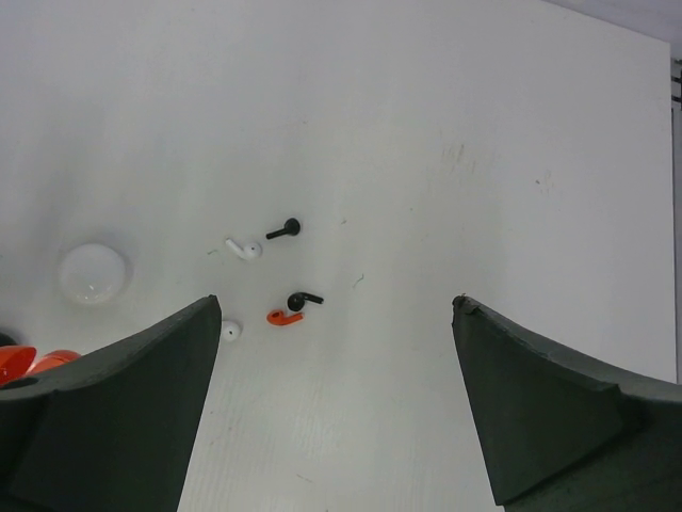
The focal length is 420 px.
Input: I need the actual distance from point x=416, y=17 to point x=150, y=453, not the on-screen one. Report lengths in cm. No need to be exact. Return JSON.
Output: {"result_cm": 50}
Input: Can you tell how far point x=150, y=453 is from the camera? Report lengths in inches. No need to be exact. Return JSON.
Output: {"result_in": 4}
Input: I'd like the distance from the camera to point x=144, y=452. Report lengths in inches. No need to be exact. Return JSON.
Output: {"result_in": 4}
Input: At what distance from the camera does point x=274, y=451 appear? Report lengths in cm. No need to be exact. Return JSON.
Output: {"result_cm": 35}
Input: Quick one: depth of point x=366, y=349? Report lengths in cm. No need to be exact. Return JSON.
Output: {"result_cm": 38}
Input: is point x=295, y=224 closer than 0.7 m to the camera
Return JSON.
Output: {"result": true}
